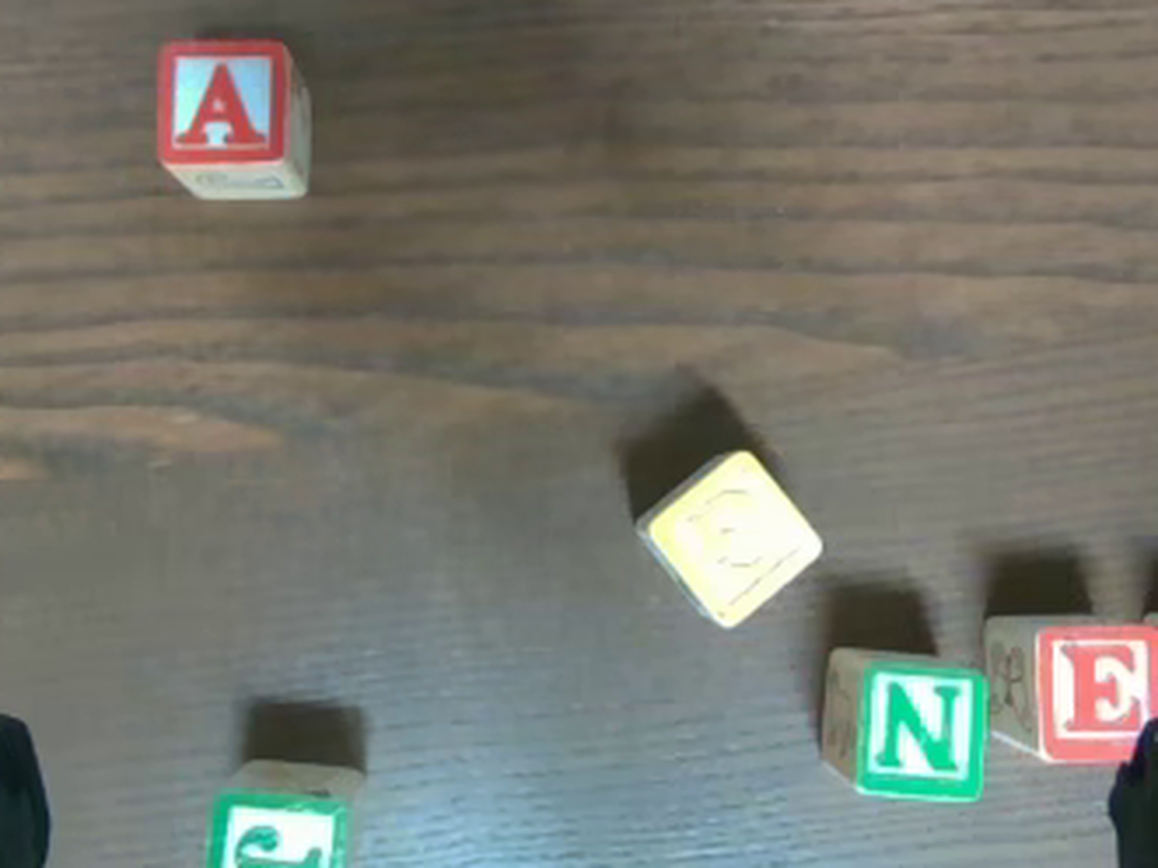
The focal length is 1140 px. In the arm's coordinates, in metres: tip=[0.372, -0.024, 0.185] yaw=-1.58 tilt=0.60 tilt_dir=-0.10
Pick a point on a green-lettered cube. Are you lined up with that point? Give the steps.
Green-lettered cube: at (900, 715)
Where the gripper would land if it went straight down: (519, 628)
Gap right in the picture: about 0.086 m
Gap up in the picture: about -0.017 m
Picture right, in the arm's axes = (cos(yaw), sin(yaw)) = (cos(-1.58), sin(-1.58)) = (-0.009, -1.000)
Picture up, in the arm's axes = (-sin(yaw), cos(yaw)) = (1.000, -0.009)
Move = gap right * picture right + gap up * picture up = 0.086 * (-0.009, -1.000) + (-0.017) * (1.000, -0.009) = (-0.018, -0.086) m
Target = tip + move = (0.372, -0.024) + (-0.018, -0.086) = (0.354, -0.110) m
Length of the move = sqrt((-0.018)^2 + (-0.086)^2) = 0.088 m
Lined up (within 0.02 m)? 0.088 >= 0.02, so no
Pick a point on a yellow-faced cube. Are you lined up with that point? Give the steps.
Yellow-faced cube: at (729, 537)
Where the gripper would land if it went straight down: (519, 628)
Gap right in the picture: about 0.047 m
Gap up in the picture: about 0.022 m
Picture right, in the arm's axes = (cos(yaw), sin(yaw)) = (cos(-1.58), sin(-1.58)) = (-0.009, -1.000)
Picture up, in the arm's axes = (-sin(yaw), cos(yaw)) = (1.000, -0.009)
Move = gap right * picture right + gap up * picture up = 0.047 * (-0.009, -1.000) + 0.022 * (1.000, -0.009) = (0.022, -0.047) m
Target = tip + move = (0.372, -0.024) + (0.022, -0.047) = (0.394, -0.071) m
Length of the move = sqrt(0.022^2 + (-0.047)^2) = 0.052 m
Lined up (within 0.02 m)? 0.052 >= 0.02, so no
